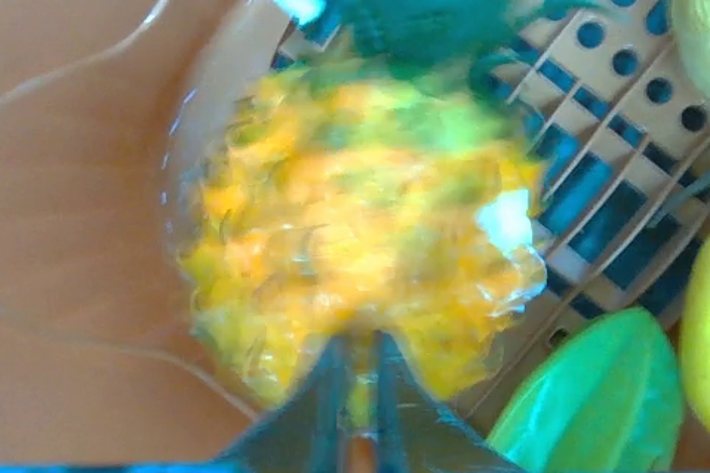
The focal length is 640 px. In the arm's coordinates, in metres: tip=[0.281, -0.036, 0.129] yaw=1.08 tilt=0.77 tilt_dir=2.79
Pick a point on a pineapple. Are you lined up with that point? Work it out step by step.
Pineapple: pixel (366, 166)
Going straight down, the gripper lands at: (396, 289)
Offset right in the picture ≈ 0.002 m
Offset up in the picture ≈ 0.042 m
Picture right, in the arm's axes = (cos(yaw), sin(yaw)) = (cos(1.08), sin(1.08)) = (0.471, 0.882)
Picture up, in the arm's axes = (-sin(yaw), cos(yaw)) = (-0.882, 0.471)
Move = offset right * picture right + offset up * picture up = 0.002 * (0.471, 0.882) + 0.042 * (-0.882, 0.471) = (-0.036, 0.022) m
New position = tip + move = (0.281, -0.036) + (-0.036, 0.022) = (0.245, -0.014) m
Distance to move = sqrt((-0.036)^2 + 0.022^2) = 0.042 m
Lined up (within 0.02 m)? 0.042 >= 0.02, so no
